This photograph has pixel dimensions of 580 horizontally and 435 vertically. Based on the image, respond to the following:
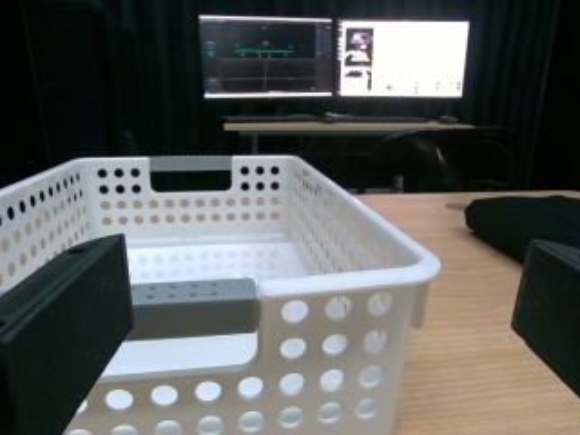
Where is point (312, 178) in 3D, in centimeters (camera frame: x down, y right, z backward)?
(-3.0, 1.7, -30.5)

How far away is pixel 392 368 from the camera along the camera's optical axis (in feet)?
0.486

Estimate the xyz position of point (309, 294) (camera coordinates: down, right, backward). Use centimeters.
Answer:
(2.4, 0.6, -12.2)

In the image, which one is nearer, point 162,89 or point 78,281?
point 78,281

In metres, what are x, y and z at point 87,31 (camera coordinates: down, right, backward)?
(-0.648, -0.704, -1.347)

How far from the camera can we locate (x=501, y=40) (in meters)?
2.191

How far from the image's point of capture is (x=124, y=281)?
8.3 cm

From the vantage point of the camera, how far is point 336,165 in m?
2.125

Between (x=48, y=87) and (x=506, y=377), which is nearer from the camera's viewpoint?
(x=506, y=377)

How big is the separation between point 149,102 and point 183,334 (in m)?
2.132

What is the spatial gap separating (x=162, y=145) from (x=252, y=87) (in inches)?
24.91

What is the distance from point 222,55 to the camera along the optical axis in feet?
5.692

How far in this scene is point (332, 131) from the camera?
153.5 cm

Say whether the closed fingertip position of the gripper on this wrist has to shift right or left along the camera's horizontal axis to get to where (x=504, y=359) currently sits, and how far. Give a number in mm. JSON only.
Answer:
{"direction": "right", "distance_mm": 112}

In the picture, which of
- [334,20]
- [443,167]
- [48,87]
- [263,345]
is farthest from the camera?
[334,20]

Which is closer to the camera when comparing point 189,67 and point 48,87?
point 48,87

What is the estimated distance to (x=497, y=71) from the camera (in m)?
2.231

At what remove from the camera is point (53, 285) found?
6.3 cm

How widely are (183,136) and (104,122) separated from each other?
70.6 cm

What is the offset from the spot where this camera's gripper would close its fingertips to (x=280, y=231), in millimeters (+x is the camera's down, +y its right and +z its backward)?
(6, -17, -291)

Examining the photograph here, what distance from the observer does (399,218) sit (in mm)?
481

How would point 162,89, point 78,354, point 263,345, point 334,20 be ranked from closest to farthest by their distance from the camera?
point 78,354 → point 263,345 → point 334,20 → point 162,89

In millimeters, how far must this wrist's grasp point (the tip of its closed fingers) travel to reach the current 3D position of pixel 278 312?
28

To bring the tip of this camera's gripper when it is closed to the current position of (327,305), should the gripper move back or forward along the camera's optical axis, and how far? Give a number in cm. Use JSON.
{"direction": "forward", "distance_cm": 2.3}

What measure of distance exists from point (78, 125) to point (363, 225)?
1.489m

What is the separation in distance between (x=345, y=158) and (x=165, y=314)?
2064mm

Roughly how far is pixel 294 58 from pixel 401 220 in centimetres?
152.5
